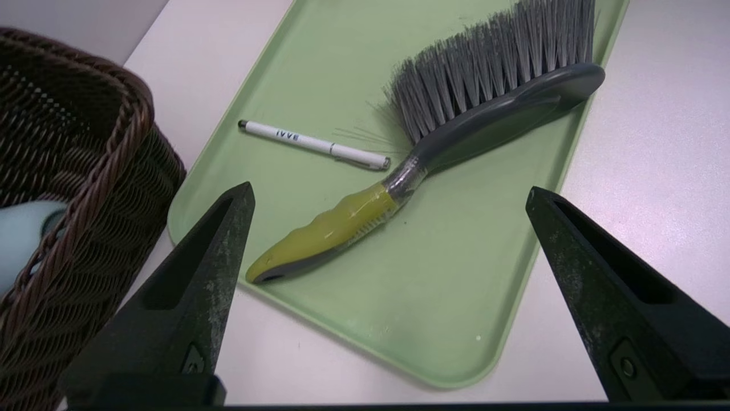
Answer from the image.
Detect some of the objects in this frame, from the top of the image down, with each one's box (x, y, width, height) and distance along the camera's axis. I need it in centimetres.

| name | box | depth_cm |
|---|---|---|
| green tray | [168, 0, 419, 388] | 24.2 |
| gray and yellow brush | [246, 0, 359, 283] | 23.8 |
| brown wicker basket | [0, 28, 185, 383] | 34.1 |
| white marker pen | [238, 120, 153, 50] | 27.5 |
| light blue bottle | [0, 201, 66, 97] | 24.2 |

